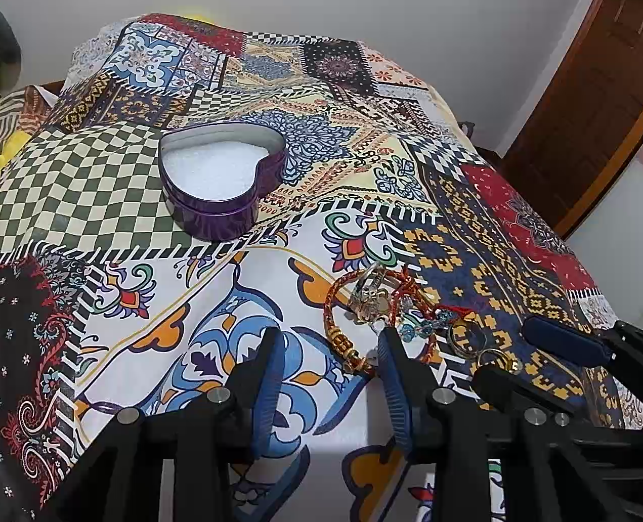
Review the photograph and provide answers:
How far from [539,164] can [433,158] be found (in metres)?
1.91

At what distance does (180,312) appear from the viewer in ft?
0.53

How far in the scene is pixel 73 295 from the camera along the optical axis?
0.472 ft

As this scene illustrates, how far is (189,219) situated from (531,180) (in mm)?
2132

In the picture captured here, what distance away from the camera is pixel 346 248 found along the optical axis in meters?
0.17

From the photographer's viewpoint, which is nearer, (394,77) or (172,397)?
(172,397)

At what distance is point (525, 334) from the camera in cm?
14.9

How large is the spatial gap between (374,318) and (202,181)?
0.15 m

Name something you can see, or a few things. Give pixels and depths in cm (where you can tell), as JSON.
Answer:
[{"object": "purple heart-shaped tin", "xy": [223, 186], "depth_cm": 19.9}, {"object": "wooden door", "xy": [605, 85]}]

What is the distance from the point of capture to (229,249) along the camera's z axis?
19.8 centimetres

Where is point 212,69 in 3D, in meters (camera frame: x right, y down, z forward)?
(-0.195, -0.337, 0.449)

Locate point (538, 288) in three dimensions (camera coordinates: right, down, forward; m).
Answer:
(0.170, 0.022, 0.200)

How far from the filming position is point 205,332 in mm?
135

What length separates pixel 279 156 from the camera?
21.9 cm

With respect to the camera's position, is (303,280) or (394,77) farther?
(394,77)

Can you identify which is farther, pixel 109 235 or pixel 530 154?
pixel 530 154

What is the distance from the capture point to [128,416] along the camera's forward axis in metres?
0.07

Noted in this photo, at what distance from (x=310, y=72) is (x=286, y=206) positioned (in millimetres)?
523
